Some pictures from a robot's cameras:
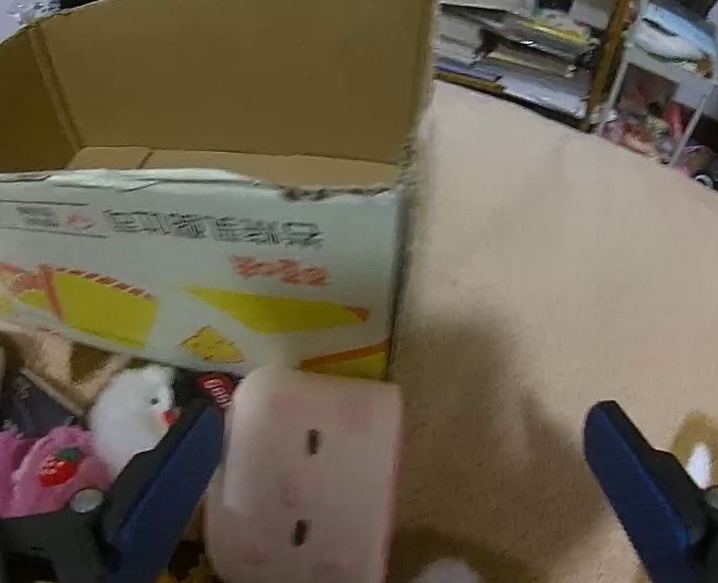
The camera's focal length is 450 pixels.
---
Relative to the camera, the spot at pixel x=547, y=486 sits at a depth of 15.8 centimeters.
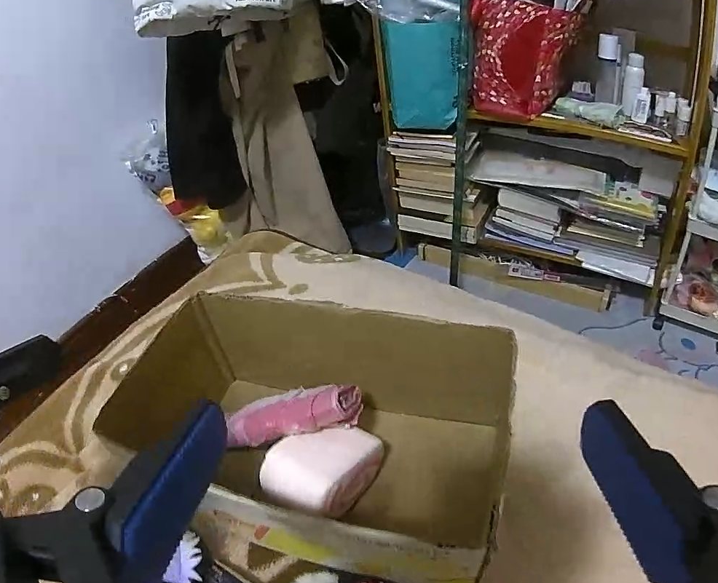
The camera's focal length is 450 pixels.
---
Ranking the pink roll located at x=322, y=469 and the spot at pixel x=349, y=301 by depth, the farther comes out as the spot at pixel x=349, y=301.
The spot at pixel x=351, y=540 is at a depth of 20.0 centimeters.
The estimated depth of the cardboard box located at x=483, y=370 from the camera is 29.4 centimeters.
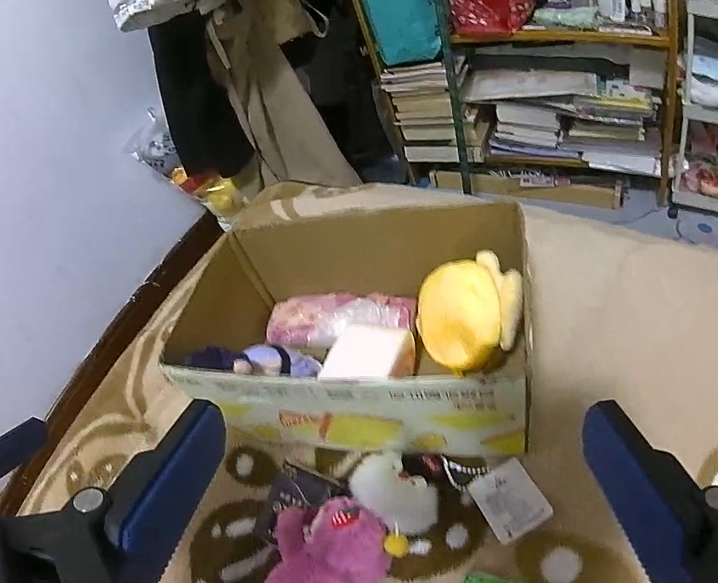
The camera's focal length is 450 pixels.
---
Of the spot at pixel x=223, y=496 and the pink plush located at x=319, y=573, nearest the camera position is the pink plush located at x=319, y=573.
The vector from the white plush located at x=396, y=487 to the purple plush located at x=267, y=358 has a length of 12.9 centimeters.
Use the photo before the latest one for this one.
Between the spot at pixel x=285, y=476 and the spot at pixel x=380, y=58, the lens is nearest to the spot at pixel x=285, y=476.
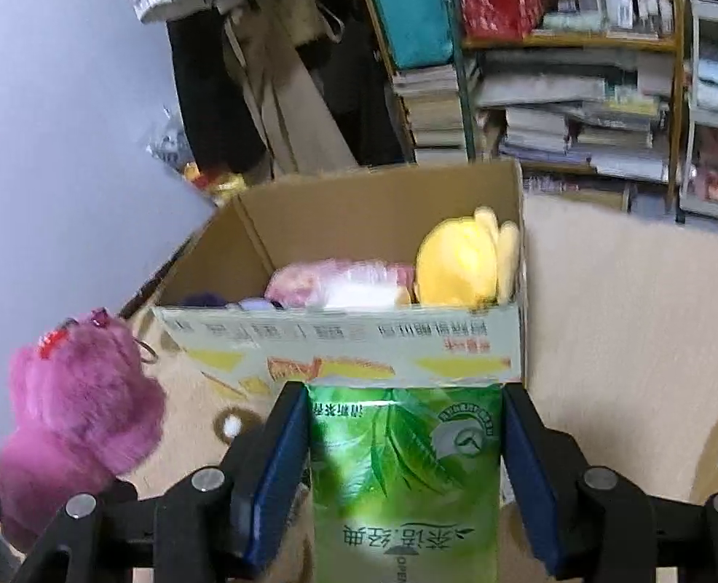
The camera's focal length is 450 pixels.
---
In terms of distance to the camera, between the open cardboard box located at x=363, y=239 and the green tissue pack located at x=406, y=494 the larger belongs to the open cardboard box.
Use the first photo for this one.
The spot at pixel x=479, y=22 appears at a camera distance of 77.4 centimeters.
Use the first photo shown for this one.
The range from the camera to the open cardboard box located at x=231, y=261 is 11.5 centimeters.
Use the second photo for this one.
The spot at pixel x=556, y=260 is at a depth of 97.6 centimeters.
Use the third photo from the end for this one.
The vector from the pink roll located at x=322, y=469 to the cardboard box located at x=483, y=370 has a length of 12.5 centimeters.
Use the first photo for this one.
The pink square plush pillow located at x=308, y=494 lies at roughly 11.2 centimeters from the camera.
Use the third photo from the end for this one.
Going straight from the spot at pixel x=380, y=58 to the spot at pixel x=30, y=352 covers 91.7 centimeters.
